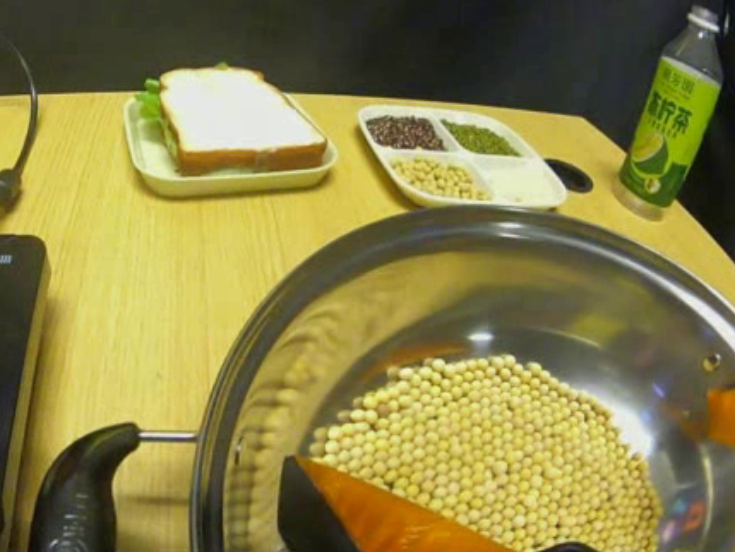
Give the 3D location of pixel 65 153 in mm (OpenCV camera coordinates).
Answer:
(-207, -99, 331)

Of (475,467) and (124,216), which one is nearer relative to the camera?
(475,467)

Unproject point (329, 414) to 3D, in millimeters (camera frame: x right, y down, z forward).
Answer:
(-12, 60, 206)

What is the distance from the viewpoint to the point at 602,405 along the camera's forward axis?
0.245 metres

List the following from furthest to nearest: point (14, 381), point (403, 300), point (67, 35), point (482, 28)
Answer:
point (482, 28), point (67, 35), point (403, 300), point (14, 381)

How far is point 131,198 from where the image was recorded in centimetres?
30.7

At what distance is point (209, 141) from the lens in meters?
0.312

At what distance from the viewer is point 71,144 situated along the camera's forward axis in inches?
13.40

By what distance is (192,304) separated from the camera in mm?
254

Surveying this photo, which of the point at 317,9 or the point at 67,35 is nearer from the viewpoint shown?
the point at 67,35

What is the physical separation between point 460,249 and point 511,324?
0.184ft

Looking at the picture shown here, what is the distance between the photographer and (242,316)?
0.844 feet

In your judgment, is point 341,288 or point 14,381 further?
point 341,288

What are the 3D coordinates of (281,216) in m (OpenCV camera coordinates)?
(-0.051, -0.040, 0.324)

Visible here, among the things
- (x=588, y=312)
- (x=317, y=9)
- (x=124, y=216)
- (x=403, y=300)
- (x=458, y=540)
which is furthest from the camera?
(x=317, y=9)

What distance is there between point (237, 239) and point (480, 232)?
14.0 centimetres

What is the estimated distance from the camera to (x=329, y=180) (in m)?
0.366

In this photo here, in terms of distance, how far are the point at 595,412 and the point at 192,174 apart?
0.272 metres

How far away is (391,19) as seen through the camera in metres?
0.533

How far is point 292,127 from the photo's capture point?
0.344 m

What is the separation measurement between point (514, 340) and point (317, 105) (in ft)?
0.989

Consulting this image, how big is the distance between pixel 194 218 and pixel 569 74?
58.0 cm

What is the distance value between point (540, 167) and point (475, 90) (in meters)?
0.275
